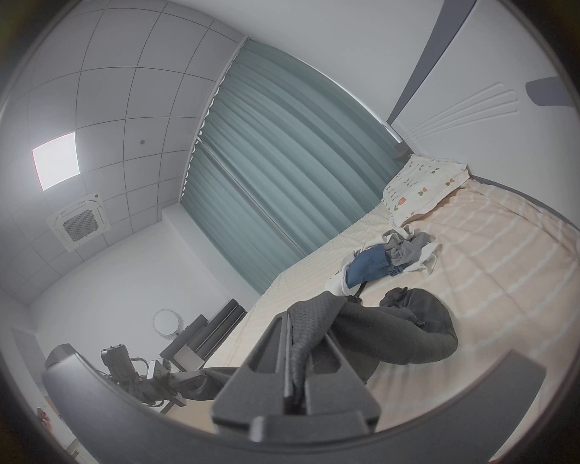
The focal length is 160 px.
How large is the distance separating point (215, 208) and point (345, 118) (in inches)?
95.35

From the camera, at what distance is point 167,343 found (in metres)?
1.88

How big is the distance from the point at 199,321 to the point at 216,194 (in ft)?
7.12

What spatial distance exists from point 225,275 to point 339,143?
9.664 feet

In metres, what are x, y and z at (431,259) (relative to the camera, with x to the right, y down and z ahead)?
(0.424, 0.082, 0.362)

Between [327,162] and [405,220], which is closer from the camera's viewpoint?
[405,220]

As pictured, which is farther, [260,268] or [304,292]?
[260,268]

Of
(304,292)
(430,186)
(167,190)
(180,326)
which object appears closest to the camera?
(430,186)

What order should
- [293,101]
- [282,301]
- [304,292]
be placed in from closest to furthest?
[304,292] → [282,301] → [293,101]

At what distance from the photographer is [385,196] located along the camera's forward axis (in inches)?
40.38

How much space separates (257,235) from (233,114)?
1.79 meters

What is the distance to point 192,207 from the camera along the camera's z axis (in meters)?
2.96

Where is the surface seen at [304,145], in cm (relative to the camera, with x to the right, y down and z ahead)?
(16.3, -94.9, 157.1)

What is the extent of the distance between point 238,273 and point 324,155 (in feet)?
9.00

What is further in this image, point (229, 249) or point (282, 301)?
point (229, 249)

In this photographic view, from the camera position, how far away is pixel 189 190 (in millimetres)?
2781

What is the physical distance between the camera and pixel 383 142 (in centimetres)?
123.6

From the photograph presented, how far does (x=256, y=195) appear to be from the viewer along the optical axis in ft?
7.00

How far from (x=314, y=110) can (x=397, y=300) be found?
5.772 feet

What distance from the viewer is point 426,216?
53.3 centimetres

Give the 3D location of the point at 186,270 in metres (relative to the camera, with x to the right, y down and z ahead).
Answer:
(-2.104, 0.788, 2.817)

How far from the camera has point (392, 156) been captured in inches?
49.34

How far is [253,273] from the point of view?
116.19 inches
